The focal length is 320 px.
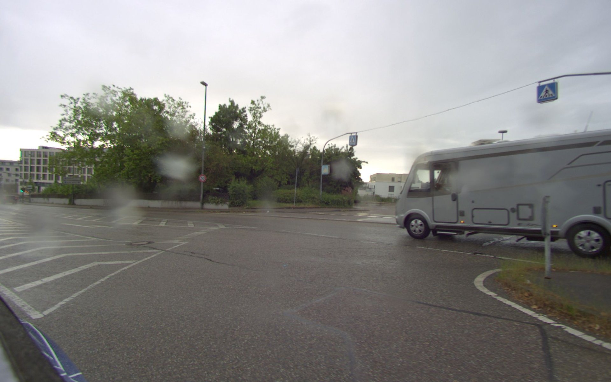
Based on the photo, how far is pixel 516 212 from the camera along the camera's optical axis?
759 cm

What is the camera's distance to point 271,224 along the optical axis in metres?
14.3

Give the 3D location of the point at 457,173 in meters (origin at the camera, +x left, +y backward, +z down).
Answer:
(-4.23, -8.59, -0.43)

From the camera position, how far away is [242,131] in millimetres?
31525

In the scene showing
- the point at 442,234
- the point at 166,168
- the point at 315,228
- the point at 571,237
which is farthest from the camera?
the point at 166,168

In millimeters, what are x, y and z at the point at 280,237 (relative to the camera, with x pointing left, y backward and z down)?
(634, -10088, 1475)

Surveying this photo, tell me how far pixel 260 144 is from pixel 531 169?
28206 millimetres

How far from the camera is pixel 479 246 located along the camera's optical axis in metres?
8.05

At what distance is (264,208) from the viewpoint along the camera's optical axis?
25233 mm

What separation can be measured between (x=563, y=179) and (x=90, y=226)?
17844 millimetres

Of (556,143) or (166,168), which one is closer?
(556,143)

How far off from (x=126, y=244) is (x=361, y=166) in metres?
27.7

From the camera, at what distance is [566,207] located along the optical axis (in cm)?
687

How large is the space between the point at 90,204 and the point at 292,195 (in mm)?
32010

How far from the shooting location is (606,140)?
21.0ft

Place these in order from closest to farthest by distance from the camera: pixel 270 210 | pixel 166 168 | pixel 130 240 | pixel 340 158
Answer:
pixel 130 240, pixel 270 210, pixel 340 158, pixel 166 168

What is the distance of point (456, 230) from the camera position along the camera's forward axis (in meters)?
8.80

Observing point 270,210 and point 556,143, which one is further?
point 270,210

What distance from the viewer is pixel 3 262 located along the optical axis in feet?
23.2

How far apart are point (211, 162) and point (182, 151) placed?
9.41 ft

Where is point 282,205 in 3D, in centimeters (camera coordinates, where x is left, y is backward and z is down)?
(151, -2599, 127)

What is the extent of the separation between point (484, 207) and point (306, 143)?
75.4ft

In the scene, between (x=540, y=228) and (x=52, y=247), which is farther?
(x=52, y=247)
